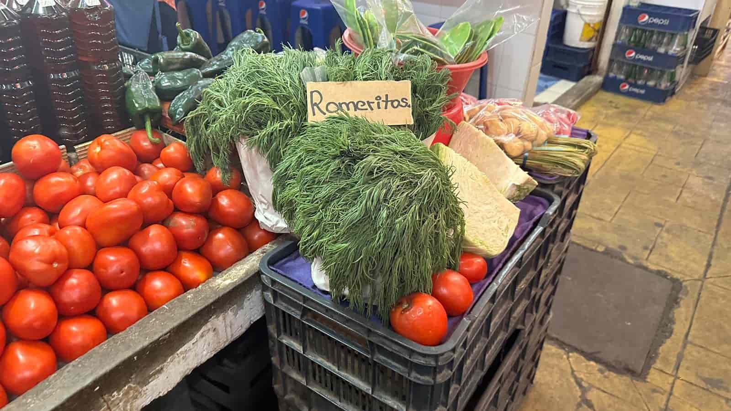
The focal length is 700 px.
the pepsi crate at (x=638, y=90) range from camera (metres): 3.08
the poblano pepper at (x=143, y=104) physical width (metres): 0.06
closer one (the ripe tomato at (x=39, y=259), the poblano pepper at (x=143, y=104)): ripe tomato
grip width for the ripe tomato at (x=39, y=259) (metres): 0.06
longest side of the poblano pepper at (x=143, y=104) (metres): 0.13
